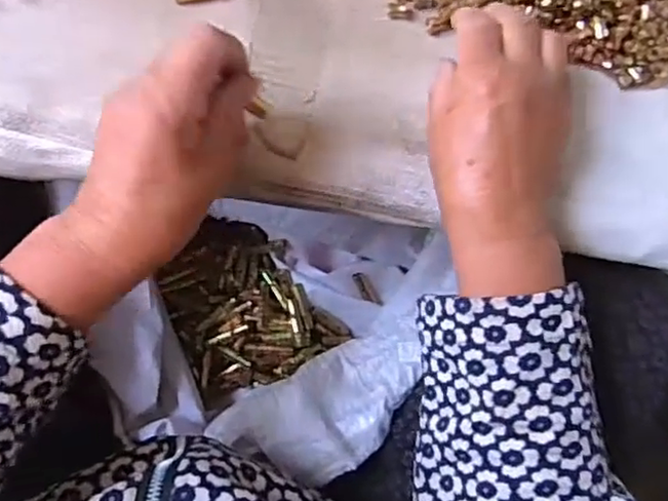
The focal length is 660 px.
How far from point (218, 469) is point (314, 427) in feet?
0.345

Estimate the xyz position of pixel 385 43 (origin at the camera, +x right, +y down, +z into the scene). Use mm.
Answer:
(31, -123, 392)

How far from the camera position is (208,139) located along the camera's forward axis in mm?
306

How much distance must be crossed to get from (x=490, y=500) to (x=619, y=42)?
0.886 feet

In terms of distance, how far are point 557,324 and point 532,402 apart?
0.136 feet

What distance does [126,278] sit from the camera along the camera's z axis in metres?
0.301

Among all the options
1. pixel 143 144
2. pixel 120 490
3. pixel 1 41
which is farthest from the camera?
pixel 1 41

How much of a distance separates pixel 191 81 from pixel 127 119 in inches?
1.32

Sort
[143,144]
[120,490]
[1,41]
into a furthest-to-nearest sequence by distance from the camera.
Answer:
[1,41], [120,490], [143,144]

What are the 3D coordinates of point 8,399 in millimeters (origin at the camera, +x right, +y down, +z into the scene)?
(-144, 66, 288)

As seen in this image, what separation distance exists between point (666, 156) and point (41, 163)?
36.4 cm

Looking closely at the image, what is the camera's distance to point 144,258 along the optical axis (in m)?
0.302

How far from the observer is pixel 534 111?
336 mm

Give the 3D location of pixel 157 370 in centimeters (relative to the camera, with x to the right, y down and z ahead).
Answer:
(-13.6, 9.2, 50.5)

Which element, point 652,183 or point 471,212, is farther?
point 652,183

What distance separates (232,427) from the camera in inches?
17.81

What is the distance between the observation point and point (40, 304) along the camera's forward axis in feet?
0.950

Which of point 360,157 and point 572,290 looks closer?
point 572,290

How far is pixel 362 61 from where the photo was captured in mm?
389

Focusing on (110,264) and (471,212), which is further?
(471,212)

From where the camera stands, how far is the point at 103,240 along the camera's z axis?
0.968ft

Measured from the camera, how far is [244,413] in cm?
44.9

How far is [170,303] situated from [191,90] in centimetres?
31.9
